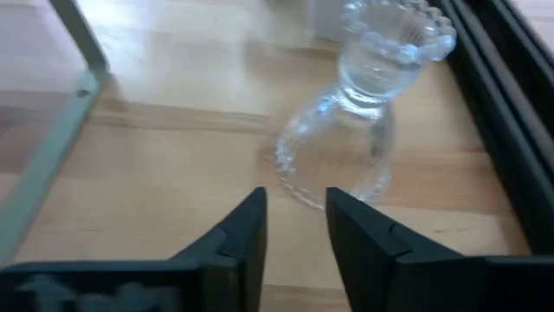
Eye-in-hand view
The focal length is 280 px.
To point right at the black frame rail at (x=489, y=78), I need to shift 14.2 cm right and 3.8 cm up.
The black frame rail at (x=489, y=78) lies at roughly 20.0 cm from the camera.
